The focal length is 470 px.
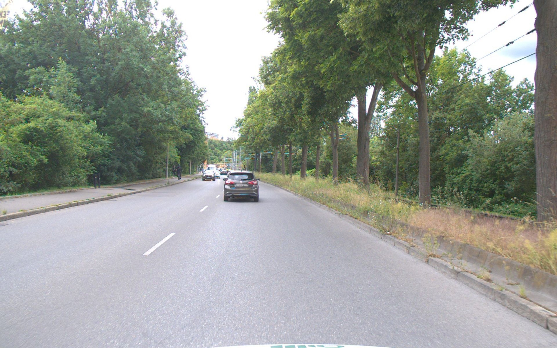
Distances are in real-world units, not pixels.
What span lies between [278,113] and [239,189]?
17.9ft

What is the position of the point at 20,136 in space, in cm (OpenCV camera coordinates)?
(-1222, -153, 2179)

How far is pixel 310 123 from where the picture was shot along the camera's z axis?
2314 centimetres

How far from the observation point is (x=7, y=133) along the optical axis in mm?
20573

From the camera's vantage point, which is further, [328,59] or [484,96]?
[484,96]

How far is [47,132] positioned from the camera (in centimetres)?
2206

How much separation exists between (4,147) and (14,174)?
8.67 ft

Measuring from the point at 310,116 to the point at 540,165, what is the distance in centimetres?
1444

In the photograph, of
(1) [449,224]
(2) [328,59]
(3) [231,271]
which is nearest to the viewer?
(3) [231,271]

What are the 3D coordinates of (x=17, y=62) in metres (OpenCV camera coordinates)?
(-19.09, -7.46, 33.71)

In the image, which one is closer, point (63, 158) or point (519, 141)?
point (63, 158)

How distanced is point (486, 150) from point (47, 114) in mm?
29450

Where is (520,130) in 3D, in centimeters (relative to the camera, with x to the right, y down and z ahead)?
(1630, -262, 3213)

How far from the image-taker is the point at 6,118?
66.2 ft

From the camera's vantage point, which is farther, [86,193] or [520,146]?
[520,146]

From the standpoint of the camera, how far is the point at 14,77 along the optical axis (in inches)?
1342

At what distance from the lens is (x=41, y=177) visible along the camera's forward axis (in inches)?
995

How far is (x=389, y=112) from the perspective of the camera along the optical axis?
5738 centimetres

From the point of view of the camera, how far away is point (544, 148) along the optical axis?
911cm

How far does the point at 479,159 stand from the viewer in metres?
36.8

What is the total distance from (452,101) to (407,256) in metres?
41.7

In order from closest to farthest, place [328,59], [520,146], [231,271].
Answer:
[231,271], [328,59], [520,146]

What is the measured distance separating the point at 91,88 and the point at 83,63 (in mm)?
4153
